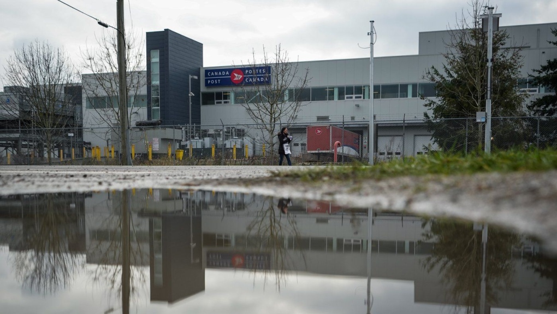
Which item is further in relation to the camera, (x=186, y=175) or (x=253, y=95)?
(x=253, y=95)

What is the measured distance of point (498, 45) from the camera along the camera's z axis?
77.6 ft

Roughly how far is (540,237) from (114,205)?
13.2ft

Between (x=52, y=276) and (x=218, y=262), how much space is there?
89 cm

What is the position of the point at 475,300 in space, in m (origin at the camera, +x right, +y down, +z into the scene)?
(0.88, 0.64, 1.84)

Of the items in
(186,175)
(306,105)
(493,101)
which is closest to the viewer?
(186,175)

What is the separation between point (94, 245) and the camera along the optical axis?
112 inches

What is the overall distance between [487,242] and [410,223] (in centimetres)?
78

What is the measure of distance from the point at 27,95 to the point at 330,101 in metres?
26.6

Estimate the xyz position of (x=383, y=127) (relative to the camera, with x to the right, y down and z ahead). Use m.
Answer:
(10.43, -2.97, 41.19)

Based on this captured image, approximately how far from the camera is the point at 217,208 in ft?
14.8

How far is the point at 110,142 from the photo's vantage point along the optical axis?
38.6m

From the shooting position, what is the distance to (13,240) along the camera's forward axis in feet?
9.87

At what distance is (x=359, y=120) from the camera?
41.0m

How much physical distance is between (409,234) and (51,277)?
232 cm

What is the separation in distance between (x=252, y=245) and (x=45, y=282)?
125 centimetres

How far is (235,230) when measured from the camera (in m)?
3.39

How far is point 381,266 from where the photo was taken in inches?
93.0

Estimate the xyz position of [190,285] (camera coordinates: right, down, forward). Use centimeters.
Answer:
(-45, 66, 213)

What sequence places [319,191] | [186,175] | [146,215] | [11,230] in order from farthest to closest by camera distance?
1. [186,175]
2. [319,191]
3. [146,215]
4. [11,230]

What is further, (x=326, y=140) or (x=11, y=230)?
(x=326, y=140)

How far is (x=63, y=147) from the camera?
28.0 metres

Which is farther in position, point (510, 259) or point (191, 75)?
point (191, 75)
